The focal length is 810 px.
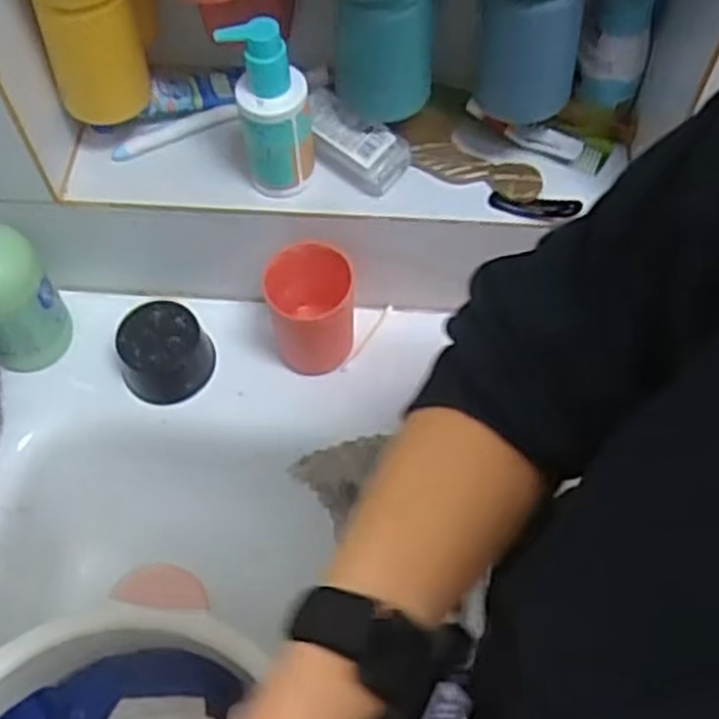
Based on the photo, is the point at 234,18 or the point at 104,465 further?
the point at 104,465

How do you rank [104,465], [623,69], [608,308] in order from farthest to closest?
1. [104,465]
2. [623,69]
3. [608,308]

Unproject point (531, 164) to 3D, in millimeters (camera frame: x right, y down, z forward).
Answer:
(128, -145, 620)

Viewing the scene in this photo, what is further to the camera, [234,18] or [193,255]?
[193,255]

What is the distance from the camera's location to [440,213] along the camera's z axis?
0.598 m

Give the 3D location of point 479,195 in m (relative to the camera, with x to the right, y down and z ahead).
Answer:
(0.088, -0.121, 0.609)

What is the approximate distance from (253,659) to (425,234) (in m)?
0.335

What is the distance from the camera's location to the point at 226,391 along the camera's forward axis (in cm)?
65.1

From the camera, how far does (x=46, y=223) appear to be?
624 mm

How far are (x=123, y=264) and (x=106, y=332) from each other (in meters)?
0.061

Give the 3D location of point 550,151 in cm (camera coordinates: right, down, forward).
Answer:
(14.2, -15.5, 62.2)

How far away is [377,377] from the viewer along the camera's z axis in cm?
66.7

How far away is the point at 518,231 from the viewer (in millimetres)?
599

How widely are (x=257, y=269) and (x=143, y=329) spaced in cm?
12.2

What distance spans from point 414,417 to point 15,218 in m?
0.408

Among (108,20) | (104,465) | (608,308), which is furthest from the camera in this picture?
(104,465)

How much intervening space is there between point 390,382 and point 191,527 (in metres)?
0.216

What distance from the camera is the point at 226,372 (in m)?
0.657

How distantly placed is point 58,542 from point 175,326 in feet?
0.699

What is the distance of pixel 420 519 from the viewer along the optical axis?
1.128 feet

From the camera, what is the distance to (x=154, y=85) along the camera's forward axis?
2.001 ft

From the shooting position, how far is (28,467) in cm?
63.8

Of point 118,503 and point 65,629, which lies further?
point 118,503
